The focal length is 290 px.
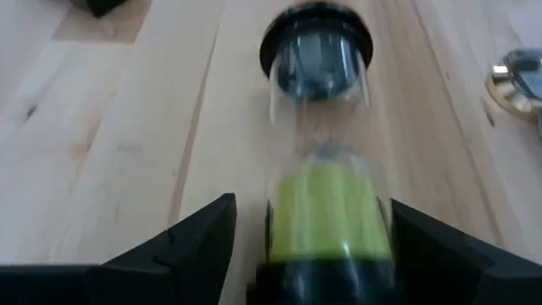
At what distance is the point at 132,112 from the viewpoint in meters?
0.14

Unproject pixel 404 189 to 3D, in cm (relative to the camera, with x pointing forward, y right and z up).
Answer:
(11.7, 5.4, -1.5)

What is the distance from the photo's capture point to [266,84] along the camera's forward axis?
0.480ft

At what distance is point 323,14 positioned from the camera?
107mm

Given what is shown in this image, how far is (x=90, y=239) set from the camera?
107 mm

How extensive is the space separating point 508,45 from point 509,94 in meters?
0.04

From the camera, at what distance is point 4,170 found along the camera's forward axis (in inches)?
4.77

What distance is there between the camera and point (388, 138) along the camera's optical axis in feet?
0.43

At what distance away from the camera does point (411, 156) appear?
0.12m

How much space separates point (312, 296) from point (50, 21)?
201 mm

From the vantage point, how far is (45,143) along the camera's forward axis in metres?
0.13

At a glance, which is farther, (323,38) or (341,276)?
(323,38)

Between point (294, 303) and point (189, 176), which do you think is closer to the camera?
point (294, 303)

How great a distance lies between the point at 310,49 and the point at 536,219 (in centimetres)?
11.0

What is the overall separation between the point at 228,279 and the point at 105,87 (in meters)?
0.11

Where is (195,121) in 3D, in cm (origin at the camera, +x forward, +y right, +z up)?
(13.4, -3.4, 1.4)

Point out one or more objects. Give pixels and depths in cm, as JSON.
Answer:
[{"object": "sand timer", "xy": [327, 184], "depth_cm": 8.5}]

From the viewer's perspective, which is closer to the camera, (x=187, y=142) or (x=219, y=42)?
(x=187, y=142)
